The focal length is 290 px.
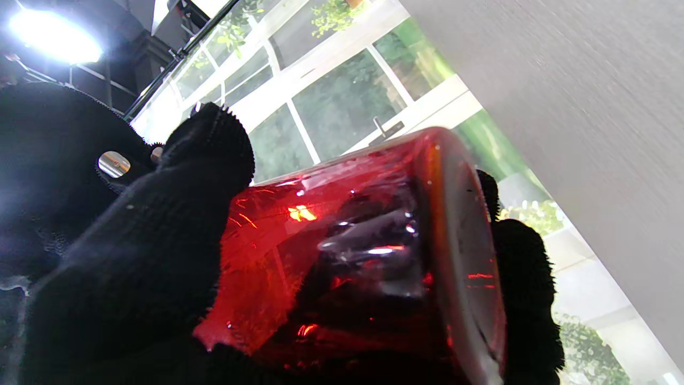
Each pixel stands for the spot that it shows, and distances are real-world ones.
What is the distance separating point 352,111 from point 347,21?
9.55 inches

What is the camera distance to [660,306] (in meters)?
0.277

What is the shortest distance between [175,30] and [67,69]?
1.462 meters

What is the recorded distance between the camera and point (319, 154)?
61.1 cm

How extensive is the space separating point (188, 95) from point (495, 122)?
2.910 feet

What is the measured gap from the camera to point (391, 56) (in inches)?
22.69

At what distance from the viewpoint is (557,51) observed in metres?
0.218

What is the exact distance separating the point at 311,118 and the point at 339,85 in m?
0.091

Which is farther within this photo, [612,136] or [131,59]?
[131,59]

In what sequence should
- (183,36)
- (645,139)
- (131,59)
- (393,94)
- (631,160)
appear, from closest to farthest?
(645,139) < (631,160) < (393,94) < (131,59) < (183,36)

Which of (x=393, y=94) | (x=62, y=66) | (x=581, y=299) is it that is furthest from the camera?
(x=62, y=66)

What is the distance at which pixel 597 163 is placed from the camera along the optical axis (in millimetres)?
249

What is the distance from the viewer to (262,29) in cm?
81.4

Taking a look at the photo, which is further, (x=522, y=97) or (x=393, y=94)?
(x=393, y=94)

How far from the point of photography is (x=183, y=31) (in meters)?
3.689

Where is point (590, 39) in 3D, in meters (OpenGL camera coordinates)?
(0.162, 0.104, -0.181)

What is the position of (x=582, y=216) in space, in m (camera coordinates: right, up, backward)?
(0.288, -0.014, -0.335)

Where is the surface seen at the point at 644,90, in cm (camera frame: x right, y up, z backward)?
(17.8, 6.6, -16.4)

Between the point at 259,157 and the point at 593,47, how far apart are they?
2.024 ft

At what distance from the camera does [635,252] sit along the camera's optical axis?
0.270 m

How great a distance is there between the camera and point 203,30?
0.928m

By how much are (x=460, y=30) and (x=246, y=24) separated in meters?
0.705

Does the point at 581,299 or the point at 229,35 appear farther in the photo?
the point at 229,35
